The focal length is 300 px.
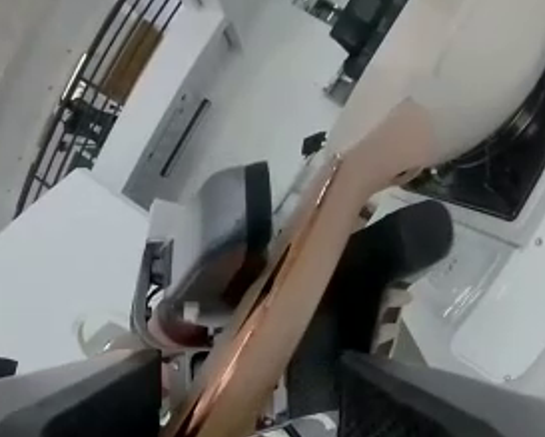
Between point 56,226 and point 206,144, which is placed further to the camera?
point 206,144

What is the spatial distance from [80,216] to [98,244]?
0.209 m

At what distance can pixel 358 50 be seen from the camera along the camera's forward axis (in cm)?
122.3

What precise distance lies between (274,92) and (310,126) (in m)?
0.693

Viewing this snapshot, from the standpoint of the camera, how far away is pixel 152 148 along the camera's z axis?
3.292 m

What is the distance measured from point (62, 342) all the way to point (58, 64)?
5.829 metres

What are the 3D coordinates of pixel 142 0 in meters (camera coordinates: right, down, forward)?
(-1.488, -2.570, 2.862)

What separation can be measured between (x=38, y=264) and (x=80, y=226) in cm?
42.9

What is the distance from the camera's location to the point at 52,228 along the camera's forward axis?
5.257 feet

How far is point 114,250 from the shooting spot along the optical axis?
1.603 metres

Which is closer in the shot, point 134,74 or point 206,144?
point 134,74

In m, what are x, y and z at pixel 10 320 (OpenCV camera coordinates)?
(-1.785, 0.733, 1.603)

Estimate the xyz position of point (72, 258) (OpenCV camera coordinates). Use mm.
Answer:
(-1209, 256, 1607)

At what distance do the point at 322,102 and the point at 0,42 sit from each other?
5.254 meters

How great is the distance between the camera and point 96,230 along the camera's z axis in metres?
1.602

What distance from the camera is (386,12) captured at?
113.7cm

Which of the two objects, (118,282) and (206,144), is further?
(206,144)

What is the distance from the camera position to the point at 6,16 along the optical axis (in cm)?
311.3

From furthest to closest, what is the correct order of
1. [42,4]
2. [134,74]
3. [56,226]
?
[42,4] > [134,74] > [56,226]

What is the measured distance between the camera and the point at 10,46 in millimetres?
3533

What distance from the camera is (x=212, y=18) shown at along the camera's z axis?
2744 millimetres

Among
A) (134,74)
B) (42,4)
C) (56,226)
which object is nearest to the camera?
(56,226)

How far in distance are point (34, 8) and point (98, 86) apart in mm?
2787
